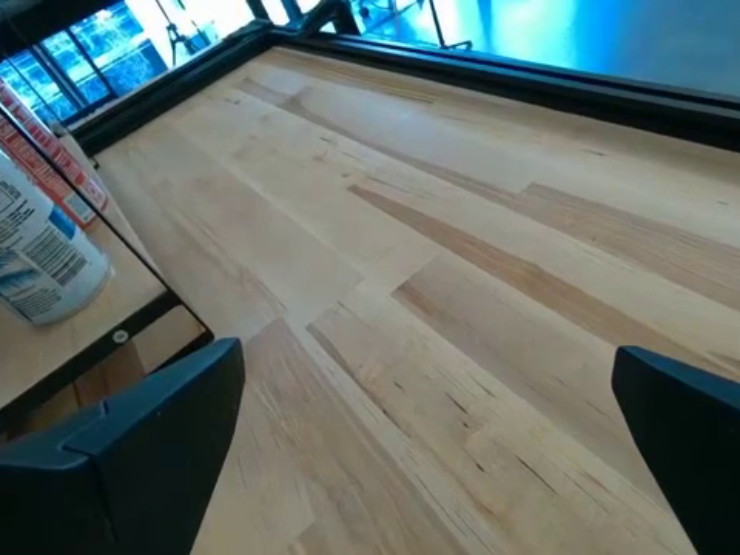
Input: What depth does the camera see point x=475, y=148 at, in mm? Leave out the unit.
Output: 353
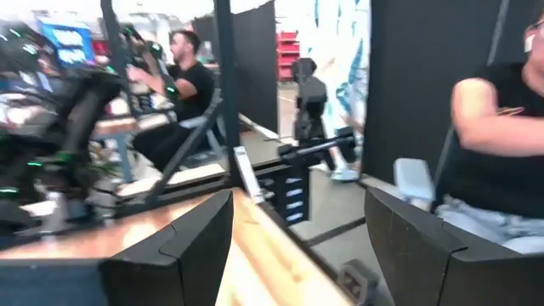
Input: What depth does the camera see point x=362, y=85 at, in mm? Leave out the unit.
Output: 2208
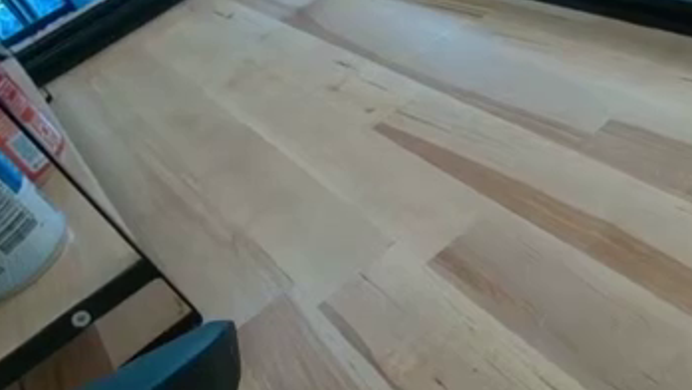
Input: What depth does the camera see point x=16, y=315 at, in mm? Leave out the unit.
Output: 296
